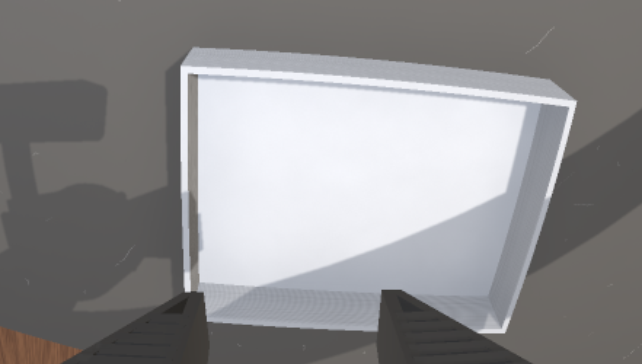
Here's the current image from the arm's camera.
Can you tell how far the tray at (361, 187) is from the camera?
(A) 33 cm
(B) 15 cm
(C) 71 cm
A

Which is at a greater distance from the camera, the surface at (361, 355) or the surface at (632, 185)?
(A) the surface at (632, 185)
(B) the surface at (361, 355)
B

Give the depth of the surface at (405, 242) relative to the camera.
(A) 34 cm
(B) 16 cm
A

Need depth of the surface at (489, 40) from the camera.
(A) 29 cm
(B) 63 cm
A

Roughly how far is the tray at (361, 187) from the surface at (632, 185) in the actual scene?
(A) 54 cm
(B) 18 cm
(C) 37 cm
(D) 26 cm
B

distance camera the surface at (86, 315)
(A) 18 cm
(B) 37 cm
(C) 9 cm
B

What's the spatial distance between the surface at (609, 341) and the surface at (86, 315)?
(A) 39 cm
(B) 28 cm
(C) 55 cm
A

